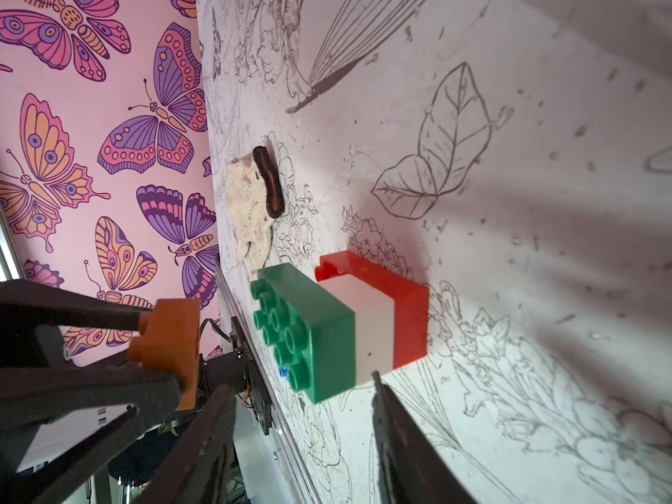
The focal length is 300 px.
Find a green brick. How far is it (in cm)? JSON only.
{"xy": [304, 321], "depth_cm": 10.9}
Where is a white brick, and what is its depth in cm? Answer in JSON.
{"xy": [371, 304], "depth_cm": 11.6}
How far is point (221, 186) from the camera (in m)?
0.521
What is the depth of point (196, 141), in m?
0.637
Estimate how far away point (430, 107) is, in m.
0.114
